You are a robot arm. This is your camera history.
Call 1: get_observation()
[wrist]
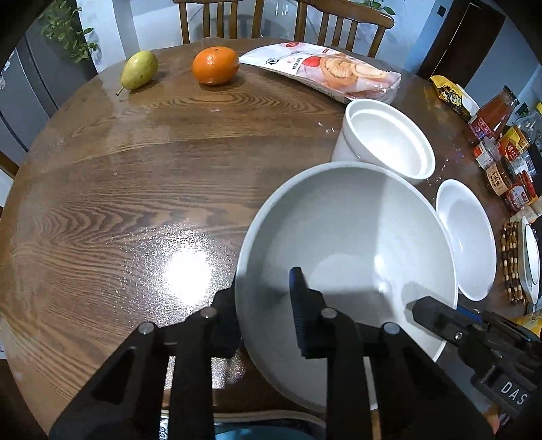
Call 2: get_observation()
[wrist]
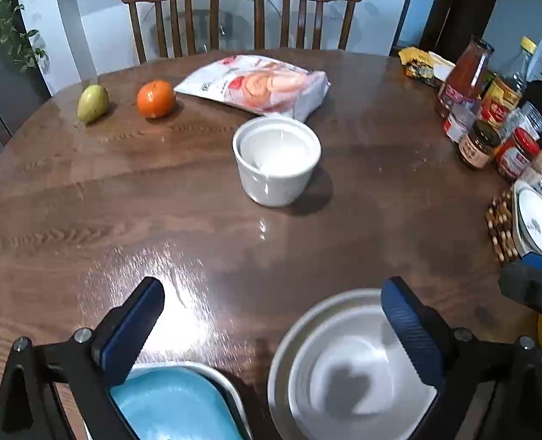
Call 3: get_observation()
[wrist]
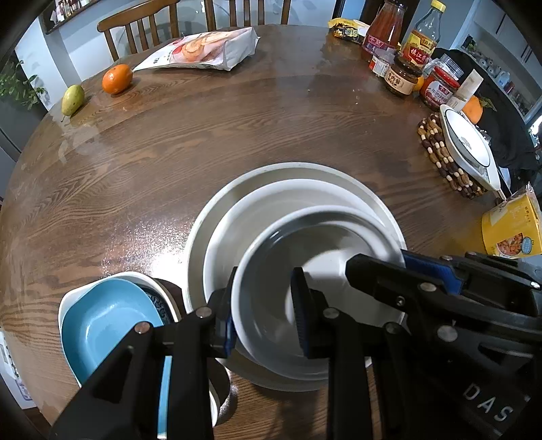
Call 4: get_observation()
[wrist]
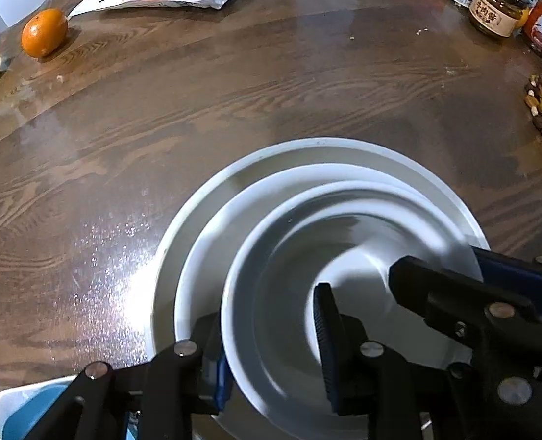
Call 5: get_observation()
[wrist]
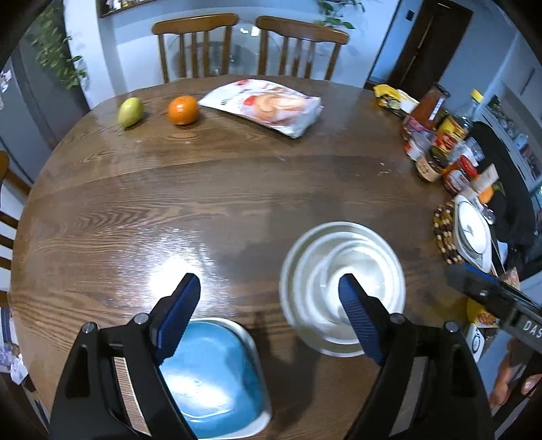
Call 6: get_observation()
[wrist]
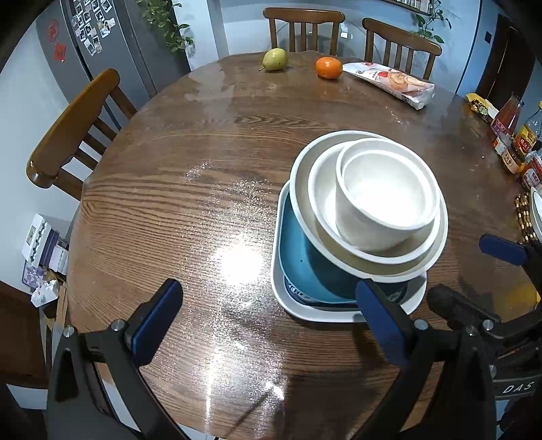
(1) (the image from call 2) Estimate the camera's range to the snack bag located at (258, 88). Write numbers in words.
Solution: three hundred twenty-two millimetres
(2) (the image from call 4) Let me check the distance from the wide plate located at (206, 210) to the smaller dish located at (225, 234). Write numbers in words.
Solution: thirteen millimetres
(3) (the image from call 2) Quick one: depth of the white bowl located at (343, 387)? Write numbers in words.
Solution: one hundred ninety-three millimetres
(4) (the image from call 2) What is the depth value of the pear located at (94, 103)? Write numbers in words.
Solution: three hundred twenty-four millimetres
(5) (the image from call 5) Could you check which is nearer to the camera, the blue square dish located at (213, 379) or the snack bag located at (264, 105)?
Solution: the blue square dish
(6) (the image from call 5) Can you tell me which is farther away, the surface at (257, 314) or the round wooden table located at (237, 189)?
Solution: the round wooden table located at (237, 189)
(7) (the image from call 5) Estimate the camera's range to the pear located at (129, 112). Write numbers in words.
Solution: two hundred ninety-eight millimetres
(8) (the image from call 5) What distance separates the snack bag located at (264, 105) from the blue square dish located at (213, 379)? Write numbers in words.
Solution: four hundred one millimetres
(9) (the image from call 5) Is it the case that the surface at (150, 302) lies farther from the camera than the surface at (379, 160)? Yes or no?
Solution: no
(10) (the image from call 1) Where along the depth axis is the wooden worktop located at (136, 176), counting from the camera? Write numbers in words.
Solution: one hundred sixty-five millimetres
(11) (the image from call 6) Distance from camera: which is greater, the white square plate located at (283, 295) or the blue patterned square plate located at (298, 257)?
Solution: the blue patterned square plate
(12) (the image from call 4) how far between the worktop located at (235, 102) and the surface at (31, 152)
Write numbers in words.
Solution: one hundred eighty-eight millimetres
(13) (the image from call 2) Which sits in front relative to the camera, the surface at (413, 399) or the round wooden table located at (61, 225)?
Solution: the surface at (413, 399)
